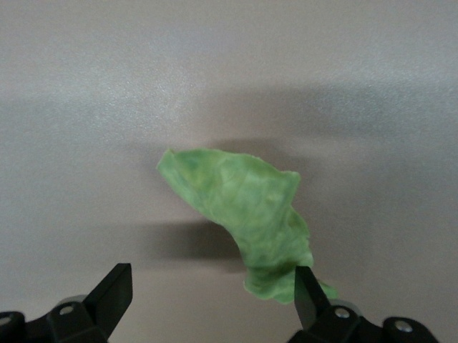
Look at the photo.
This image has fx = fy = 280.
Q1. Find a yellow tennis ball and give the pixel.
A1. no yellow tennis ball in this image

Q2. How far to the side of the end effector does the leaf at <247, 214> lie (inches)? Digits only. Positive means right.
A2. 0.7

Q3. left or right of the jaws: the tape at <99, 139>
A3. not in the image

